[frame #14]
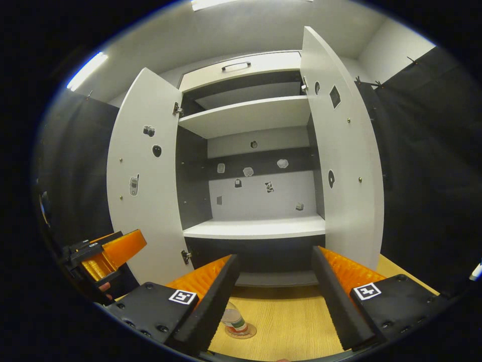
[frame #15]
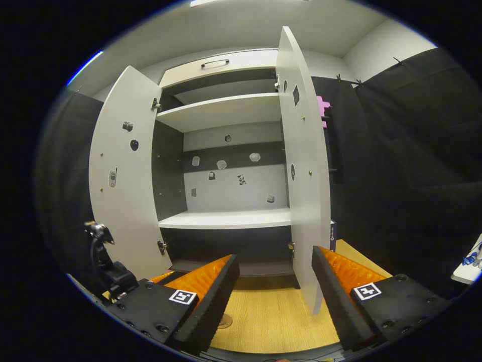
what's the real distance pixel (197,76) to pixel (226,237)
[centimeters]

87.0 centimetres

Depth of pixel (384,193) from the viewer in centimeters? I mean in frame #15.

72.3 centimetres

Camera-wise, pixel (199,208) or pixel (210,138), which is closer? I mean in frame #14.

pixel (199,208)

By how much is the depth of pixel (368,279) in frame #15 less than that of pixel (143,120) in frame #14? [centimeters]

31.1 centimetres

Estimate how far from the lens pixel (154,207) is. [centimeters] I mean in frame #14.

41.3 centimetres

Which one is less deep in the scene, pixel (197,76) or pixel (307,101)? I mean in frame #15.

pixel (307,101)

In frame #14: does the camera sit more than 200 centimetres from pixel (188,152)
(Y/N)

N

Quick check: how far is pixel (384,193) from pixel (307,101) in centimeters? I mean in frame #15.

99.3 centimetres

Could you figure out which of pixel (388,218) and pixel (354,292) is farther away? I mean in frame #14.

pixel (388,218)

